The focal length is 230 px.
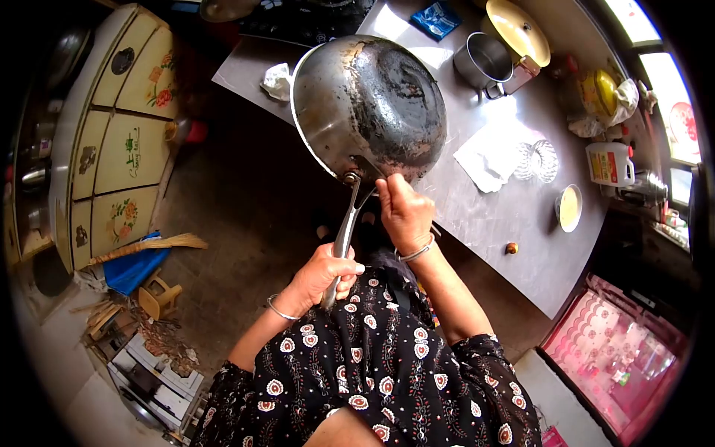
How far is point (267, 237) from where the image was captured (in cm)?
126.4

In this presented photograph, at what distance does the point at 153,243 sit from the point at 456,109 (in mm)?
1603

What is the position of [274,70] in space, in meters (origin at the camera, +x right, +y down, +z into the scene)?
(-0.189, -0.345, 0.417)

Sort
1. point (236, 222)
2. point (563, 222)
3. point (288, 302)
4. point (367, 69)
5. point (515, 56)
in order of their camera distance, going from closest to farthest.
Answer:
point (367, 69)
point (288, 302)
point (515, 56)
point (563, 222)
point (236, 222)

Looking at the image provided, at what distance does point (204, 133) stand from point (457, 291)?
130.6cm

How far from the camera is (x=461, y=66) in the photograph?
0.447 m

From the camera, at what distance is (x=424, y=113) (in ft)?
1.047

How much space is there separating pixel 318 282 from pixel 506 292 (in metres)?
1.749

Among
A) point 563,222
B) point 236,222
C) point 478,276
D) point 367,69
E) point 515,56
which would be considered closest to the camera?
point 367,69

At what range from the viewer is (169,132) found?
0.782 metres

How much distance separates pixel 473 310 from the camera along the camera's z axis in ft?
1.011

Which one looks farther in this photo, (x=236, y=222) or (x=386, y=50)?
(x=236, y=222)

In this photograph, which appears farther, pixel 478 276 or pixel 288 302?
pixel 478 276

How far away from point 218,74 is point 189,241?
3.780ft

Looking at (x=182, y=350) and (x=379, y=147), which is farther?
(x=182, y=350)

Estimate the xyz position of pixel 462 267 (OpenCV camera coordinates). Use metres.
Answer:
(0.696, 0.296, 1.383)

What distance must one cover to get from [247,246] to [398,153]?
1.229 meters

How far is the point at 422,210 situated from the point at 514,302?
182.3cm

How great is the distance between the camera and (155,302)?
1.096 meters

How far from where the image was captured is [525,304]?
1.506 meters

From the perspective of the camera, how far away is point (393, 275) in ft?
1.318

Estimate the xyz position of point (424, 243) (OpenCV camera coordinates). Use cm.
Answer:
(9.6, 3.0, 32.1)

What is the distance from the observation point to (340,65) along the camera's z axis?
25.7cm
